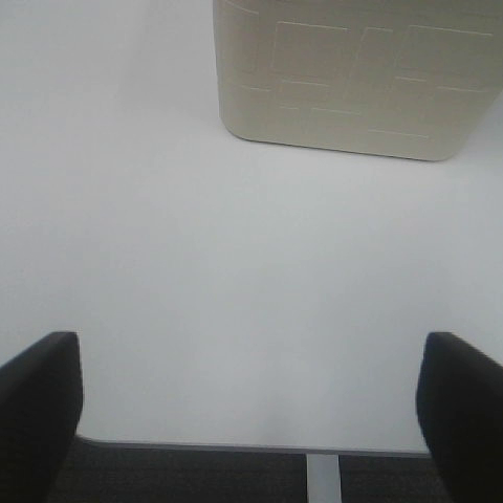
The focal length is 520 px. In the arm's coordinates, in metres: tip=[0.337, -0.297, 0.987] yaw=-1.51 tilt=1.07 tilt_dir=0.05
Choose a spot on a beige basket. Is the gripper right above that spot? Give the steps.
Beige basket: at (375, 73)
Where the gripper would land: below the image
Error right in the image ~ 0.098 m
Error up in the image ~ 0.280 m
Image right, in the arm's axes = (cos(yaw), sin(yaw)) = (cos(-1.51), sin(-1.51)) = (0.061, -0.998)
Image up, in the arm's axes = (-sin(yaw), cos(yaw)) = (0.998, 0.061)
Move = error right * image right + error up * image up = 0.098 * (0.061, -0.998) + 0.280 * (0.998, 0.061) = (0.285, -0.081) m
New position = tip + move = (0.337, -0.297) + (0.285, -0.081) = (0.622, -0.378) m
Distance to move = sqrt(0.285**2 + (-0.081)**2) = 0.296 m
Lined up (within 0.02 m)? 0.296 >= 0.02, so no
